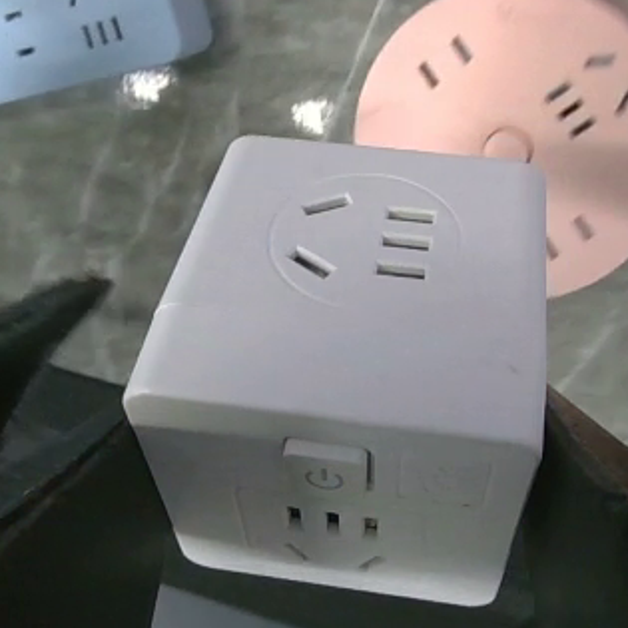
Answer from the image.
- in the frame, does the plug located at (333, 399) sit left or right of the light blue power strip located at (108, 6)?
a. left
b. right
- b
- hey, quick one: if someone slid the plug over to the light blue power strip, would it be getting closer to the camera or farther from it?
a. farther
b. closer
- a
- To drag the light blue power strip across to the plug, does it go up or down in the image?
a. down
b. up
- a
